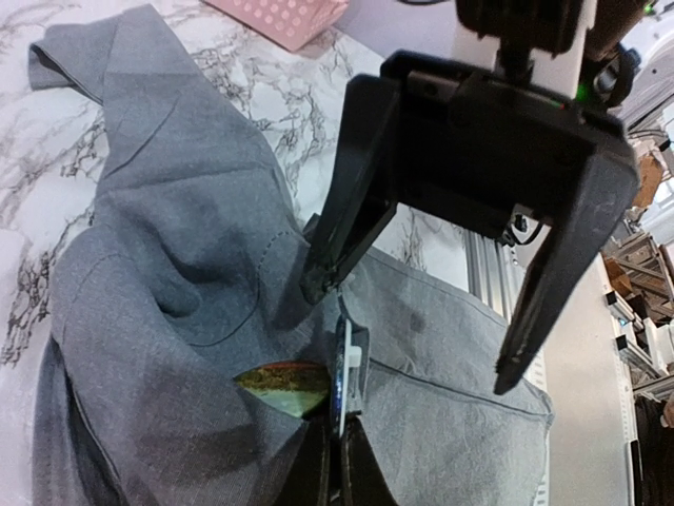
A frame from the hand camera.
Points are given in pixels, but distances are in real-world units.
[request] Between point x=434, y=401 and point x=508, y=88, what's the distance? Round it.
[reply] Somewhere around 22 cm.
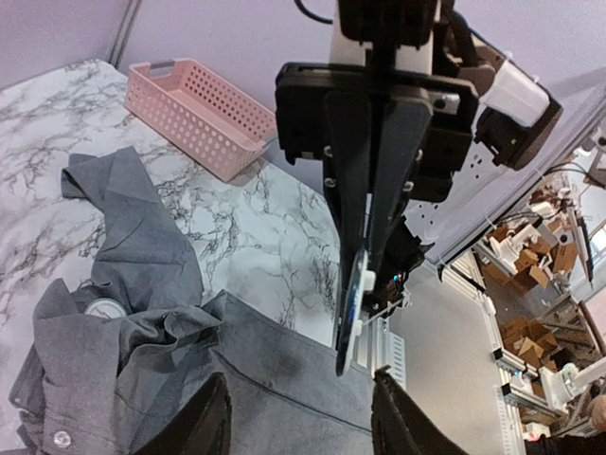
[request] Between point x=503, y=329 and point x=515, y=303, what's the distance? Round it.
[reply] Somewhere around 90 cm.
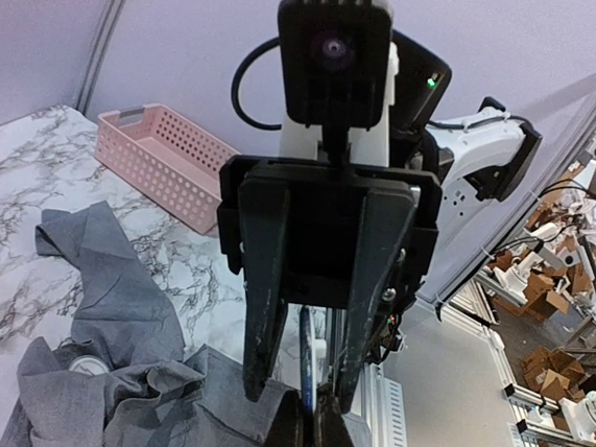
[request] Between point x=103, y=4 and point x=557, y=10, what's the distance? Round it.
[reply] Somewhere around 96 cm.
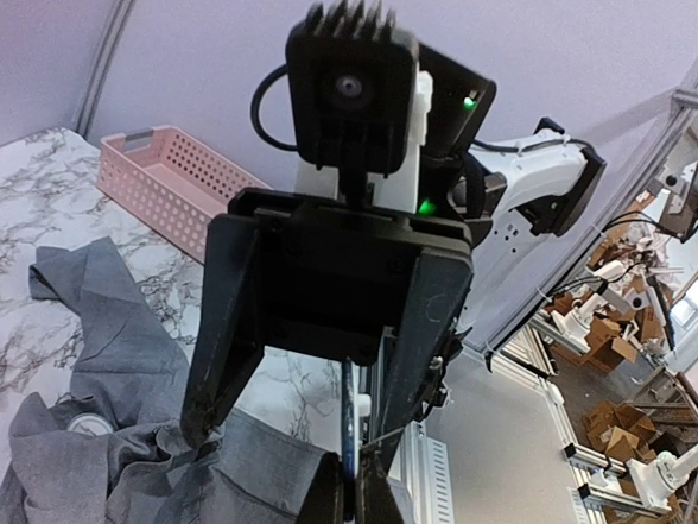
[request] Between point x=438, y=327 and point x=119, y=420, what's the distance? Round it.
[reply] Somewhere around 33 cm.
